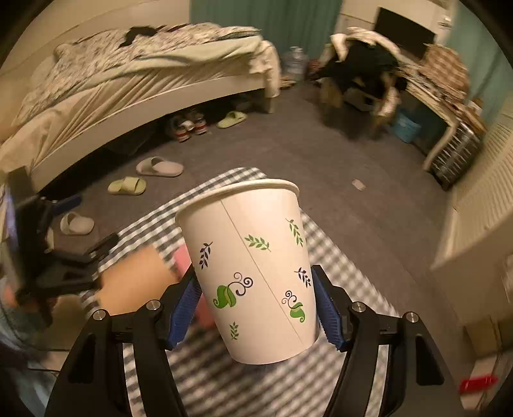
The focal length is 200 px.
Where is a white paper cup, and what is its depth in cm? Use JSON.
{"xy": [243, 232], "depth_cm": 8.4}
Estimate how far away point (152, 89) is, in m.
0.770
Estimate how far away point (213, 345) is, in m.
0.203
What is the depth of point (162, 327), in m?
0.062
